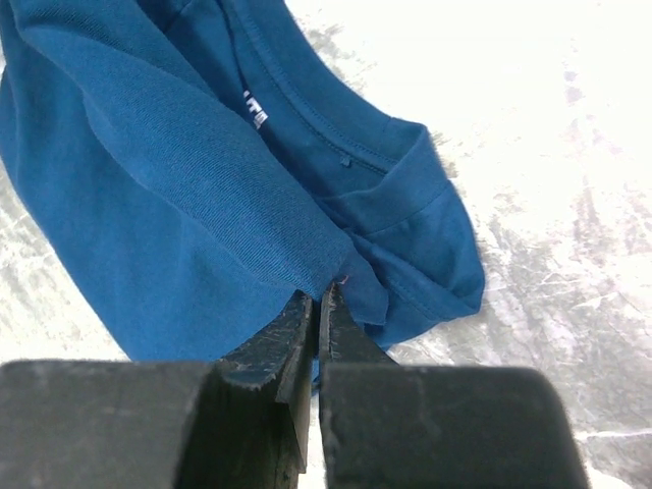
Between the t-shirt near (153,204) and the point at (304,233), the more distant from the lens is the t-shirt near (153,204).
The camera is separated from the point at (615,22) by 0.15 meters.
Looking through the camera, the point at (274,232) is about 0.14 meters away.
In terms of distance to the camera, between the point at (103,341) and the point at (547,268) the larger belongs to the point at (103,341).
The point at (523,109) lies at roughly 0.17 meters from the camera.
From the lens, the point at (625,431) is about 0.18 meters away.
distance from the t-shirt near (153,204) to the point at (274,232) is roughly 0.13 meters
